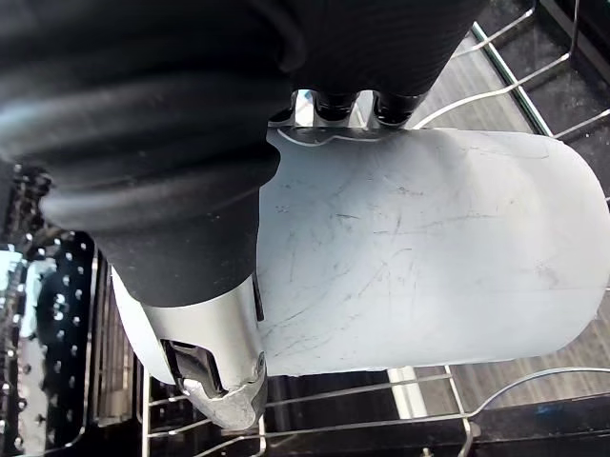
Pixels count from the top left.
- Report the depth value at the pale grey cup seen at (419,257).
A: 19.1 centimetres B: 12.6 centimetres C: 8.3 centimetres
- C: 8.3 centimetres
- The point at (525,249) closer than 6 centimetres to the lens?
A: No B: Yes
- A: No
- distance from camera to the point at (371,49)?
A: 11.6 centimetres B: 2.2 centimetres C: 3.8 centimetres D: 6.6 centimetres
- D: 6.6 centimetres
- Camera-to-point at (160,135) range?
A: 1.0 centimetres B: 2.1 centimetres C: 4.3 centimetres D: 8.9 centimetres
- C: 4.3 centimetres
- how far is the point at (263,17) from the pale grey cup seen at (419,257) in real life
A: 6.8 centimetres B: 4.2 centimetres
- A: 6.8 centimetres
